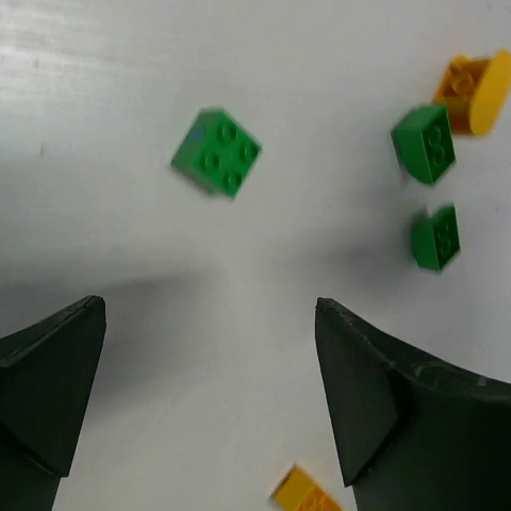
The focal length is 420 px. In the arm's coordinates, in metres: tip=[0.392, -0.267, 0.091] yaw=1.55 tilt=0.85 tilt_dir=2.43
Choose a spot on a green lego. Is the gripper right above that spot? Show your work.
Green lego: pixel (217, 153)
Going straight down, the gripper lands at: (127, 263)
Offset right in the picture ≈ 0.037 m
Offset up in the picture ≈ 0.052 m
Picture right, in the arm's axes = (cos(yaw), sin(yaw)) = (cos(1.55), sin(1.55)) = (0.021, 1.000)
Picture up, in the arm's axes = (-sin(yaw), cos(yaw)) = (-1.000, 0.021)
Move = offset right × picture right + offset up × picture up = 0.037 × (0.021, 1.000) + 0.052 × (-1.000, 0.021) = (-0.051, 0.038) m
Goal = tip + move = (0.392, -0.267) + (-0.051, 0.038) = (0.341, -0.229) m
Distance to move = √((-0.051)² + 0.038²) = 0.064 m
Lined up (within 0.02 m)? 0.064 ≥ 0.02, so no
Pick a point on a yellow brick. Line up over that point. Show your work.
Yellow brick: pixel (298, 494)
Going straight down, the gripper lands at: (127, 263)
Offset right in the picture ≈ 0.119 m
Offset up in the picture ≈ -0.201 m
Picture right, in the arm's axes = (cos(yaw), sin(yaw)) = (cos(1.55), sin(1.55)) = (0.021, 1.000)
Picture up, in the arm's axes = (-sin(yaw), cos(yaw)) = (-1.000, 0.021)
Move = offset right × picture right + offset up × picture up = 0.119 × (0.021, 1.000) + (-0.201) × (-1.000, 0.021) = (0.203, 0.115) m
Goal = tip + move = (0.392, -0.267) + (0.203, 0.115) = (0.595, -0.152) m
Distance to move = √(0.203² + 0.115²) = 0.233 m
Lined up to begin with (within 0.02 m)? 0.233 ≥ 0.02, so no
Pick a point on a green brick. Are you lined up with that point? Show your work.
Green brick: pixel (435, 244)
Going straight down, the gripper lands at: (127, 263)
Offset right in the picture ≈ 0.240 m
Offset up in the picture ≈ -0.018 m (measured in the arm's xy plane; from this camera angle, the point appears above the landing spot)
Picture right, in the arm's axes = (cos(yaw), sin(yaw)) = (cos(1.55), sin(1.55)) = (0.021, 1.000)
Picture up, in the arm's axes = (-sin(yaw), cos(yaw)) = (-1.000, 0.021)
Move = offset right × picture right + offset up × picture up = 0.240 × (0.021, 1.000) + (-0.018) × (-1.000, 0.021) = (0.023, 0.240) m
Goal = tip + move = (0.392, -0.267) + (0.023, 0.240) = (0.415, -0.027) m
Distance to move = √(0.023² + 0.240²) = 0.241 m
Lined up (within 0.02 m)? 0.241 ≥ 0.02, so no
